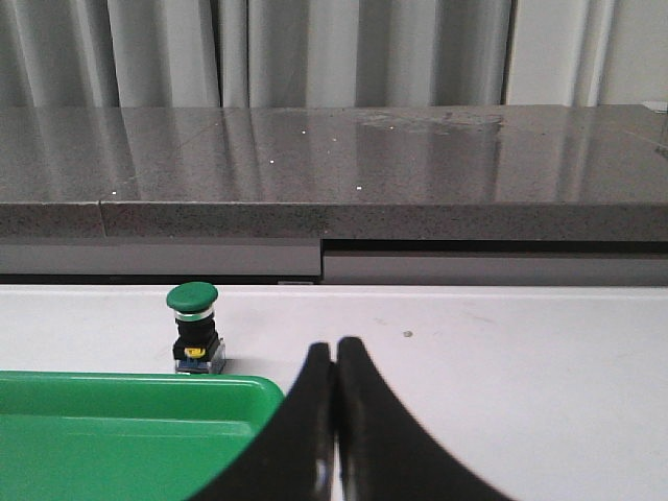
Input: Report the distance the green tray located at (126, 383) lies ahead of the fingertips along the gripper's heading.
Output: 8.4 inches
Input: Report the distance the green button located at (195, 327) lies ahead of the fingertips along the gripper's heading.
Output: 9.5 inches
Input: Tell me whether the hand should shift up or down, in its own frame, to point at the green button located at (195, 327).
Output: down
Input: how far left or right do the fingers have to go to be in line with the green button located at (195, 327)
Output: 4.2 inches to the left
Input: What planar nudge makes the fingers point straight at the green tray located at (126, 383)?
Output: 6.0 inches to the left; 6.2 inches down
